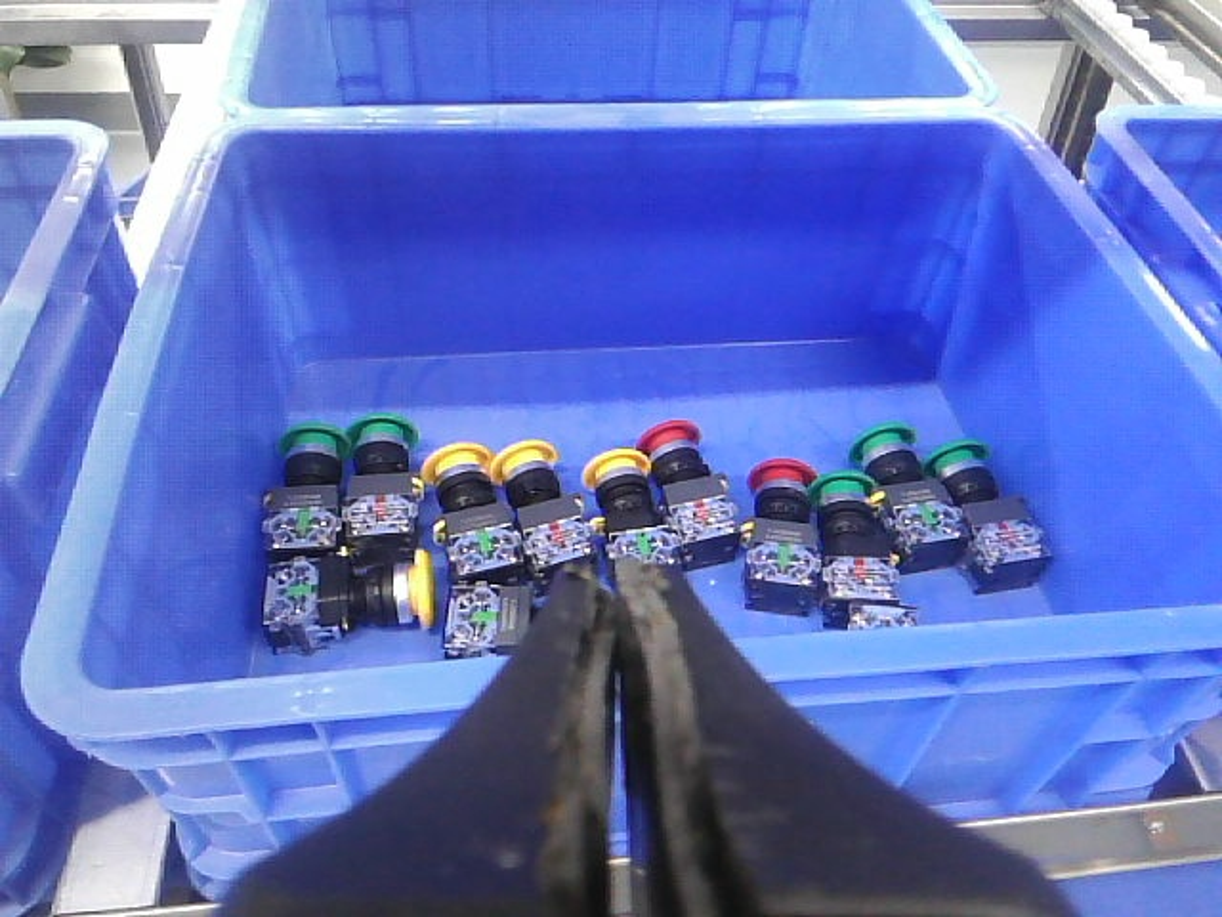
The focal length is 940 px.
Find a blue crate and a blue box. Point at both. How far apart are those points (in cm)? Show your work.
Blue crate: pixel (795, 285), depth ≈ 57.6 cm
Blue box: pixel (302, 52), depth ≈ 62.7 cm
Offset across the image ≈ 35.5 cm
Depth offset = 62.7 − 57.6 = 5.1 cm
Distance = √(offset across the image² + depth offset²) = √(35.5² + 5.1²) = 35.9 cm
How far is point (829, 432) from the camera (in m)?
0.558
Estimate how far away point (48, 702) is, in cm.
25.9
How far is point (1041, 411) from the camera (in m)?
0.488
